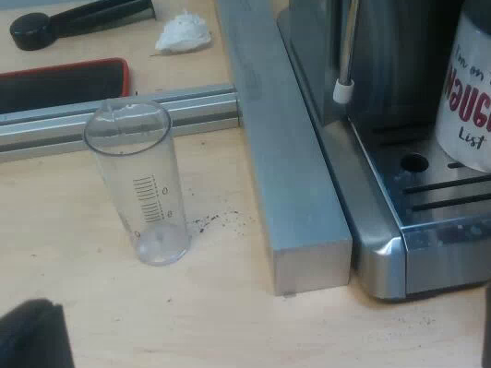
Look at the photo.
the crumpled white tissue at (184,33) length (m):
0.06
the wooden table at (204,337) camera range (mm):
357
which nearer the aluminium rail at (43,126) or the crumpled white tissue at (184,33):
aluminium rail
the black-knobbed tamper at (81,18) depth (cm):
61
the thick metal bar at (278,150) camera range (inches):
16
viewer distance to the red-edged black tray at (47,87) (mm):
528
